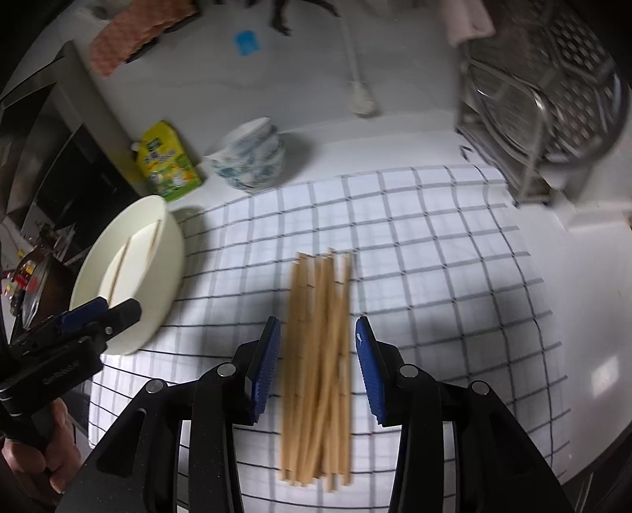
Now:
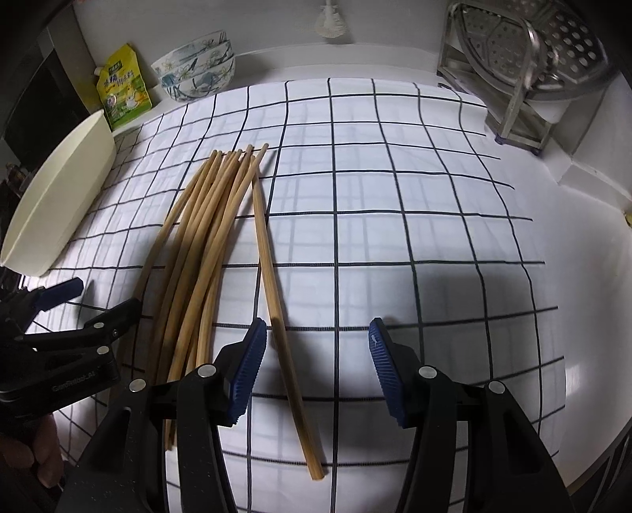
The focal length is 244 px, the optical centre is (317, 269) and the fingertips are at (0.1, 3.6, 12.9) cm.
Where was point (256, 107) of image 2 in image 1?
[321, 204]
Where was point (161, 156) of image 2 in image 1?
[242, 250]
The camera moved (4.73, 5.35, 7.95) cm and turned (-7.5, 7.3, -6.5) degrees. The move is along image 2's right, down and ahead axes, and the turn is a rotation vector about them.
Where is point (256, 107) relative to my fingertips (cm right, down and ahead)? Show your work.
Same point in image 1: (321, 204)
Lens distortion: too large to triangulate
Depth by eye ≈ 22.3 cm
Right of the camera ≈ -6.8 cm
Down from the camera ≈ -18.2 cm
From the fingertips = (right, down, depth) - fingertips = (-6.8, -18.2, 22.3) - (0.1, 3.6, 12.9) = (-6.9, -21.8, 9.4) cm
Between the fingers? no
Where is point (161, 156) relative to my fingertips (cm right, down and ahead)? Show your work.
Same point in image 1: (242, 250)
Lens distortion: too large to triangulate
Depth by eye ≈ 21.8 cm
Right of the camera ≈ -18.2 cm
Down from the camera ≈ -13.2 cm
From the fingertips = (right, down, depth) - fingertips = (-18.2, -13.2, 21.8) - (0.1, 3.6, 12.9) = (-18.3, -16.8, 8.9) cm
Between the fingers? no
